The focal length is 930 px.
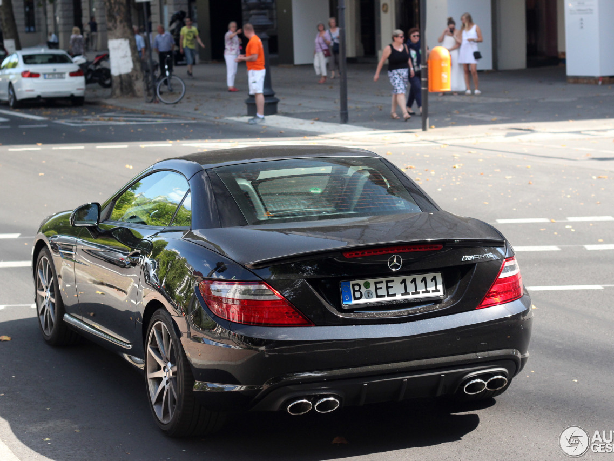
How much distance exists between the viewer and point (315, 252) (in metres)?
4.09

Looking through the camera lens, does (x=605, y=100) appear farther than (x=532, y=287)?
Yes

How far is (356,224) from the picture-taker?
14.7 ft

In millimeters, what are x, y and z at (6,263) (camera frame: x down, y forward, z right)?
(315, 8800, -2870)

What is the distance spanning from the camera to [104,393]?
538 centimetres

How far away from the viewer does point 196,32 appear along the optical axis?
34.3m

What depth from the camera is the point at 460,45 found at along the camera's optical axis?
23.5 metres

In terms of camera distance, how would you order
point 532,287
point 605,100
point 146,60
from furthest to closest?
point 146,60
point 605,100
point 532,287

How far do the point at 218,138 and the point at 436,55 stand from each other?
178 inches

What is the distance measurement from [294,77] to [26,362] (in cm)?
2675

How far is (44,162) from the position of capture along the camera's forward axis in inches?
599

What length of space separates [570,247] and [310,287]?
5531 millimetres

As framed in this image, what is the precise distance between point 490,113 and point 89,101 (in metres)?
12.7

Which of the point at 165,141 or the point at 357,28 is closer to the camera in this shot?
the point at 165,141

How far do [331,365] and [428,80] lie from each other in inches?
575

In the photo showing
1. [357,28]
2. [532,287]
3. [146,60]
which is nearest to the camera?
[532,287]

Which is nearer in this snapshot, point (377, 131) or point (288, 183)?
point (288, 183)

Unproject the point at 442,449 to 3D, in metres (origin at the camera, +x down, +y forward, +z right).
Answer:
(1.04, 4.42, 0.64)

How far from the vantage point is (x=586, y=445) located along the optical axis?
175 inches

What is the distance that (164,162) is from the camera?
5433mm

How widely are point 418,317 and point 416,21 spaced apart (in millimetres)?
31620

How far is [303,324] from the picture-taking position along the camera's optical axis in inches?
160

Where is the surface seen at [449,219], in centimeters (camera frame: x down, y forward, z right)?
(-6, 470, 72)
